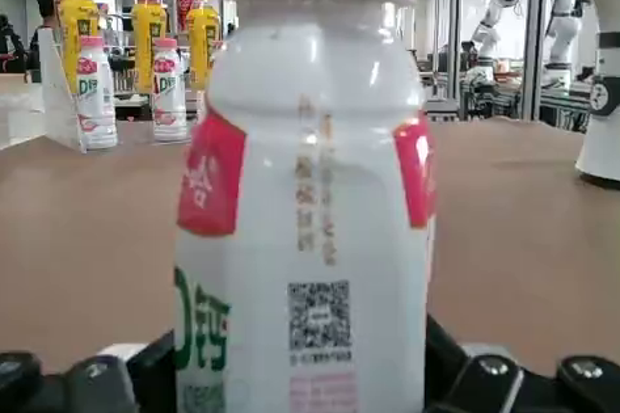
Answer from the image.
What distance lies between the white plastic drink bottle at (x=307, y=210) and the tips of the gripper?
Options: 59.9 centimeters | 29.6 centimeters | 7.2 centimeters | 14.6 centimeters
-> 7.2 centimeters
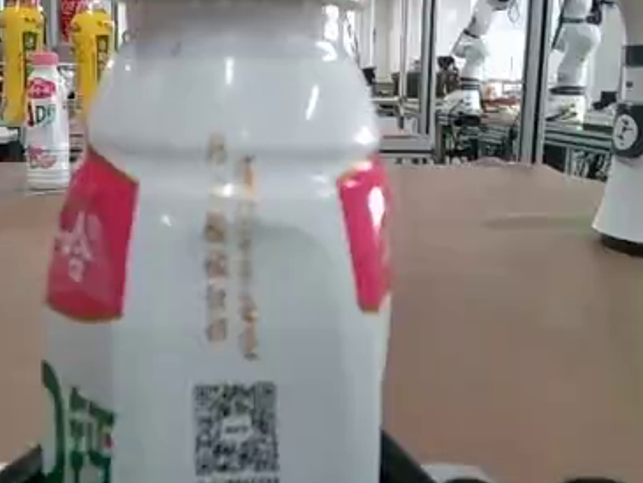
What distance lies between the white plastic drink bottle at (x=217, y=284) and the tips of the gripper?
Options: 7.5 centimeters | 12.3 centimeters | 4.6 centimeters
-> 7.5 centimeters
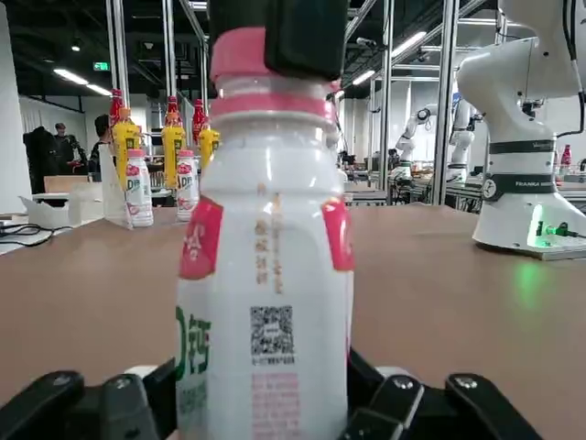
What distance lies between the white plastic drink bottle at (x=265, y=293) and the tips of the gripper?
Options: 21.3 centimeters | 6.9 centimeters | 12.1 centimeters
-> 6.9 centimeters
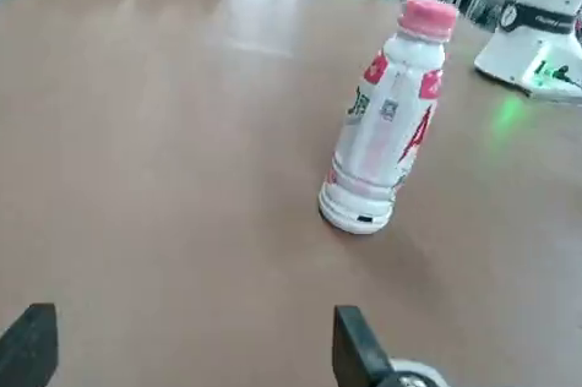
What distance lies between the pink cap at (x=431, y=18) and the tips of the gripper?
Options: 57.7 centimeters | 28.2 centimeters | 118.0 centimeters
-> 28.2 centimeters
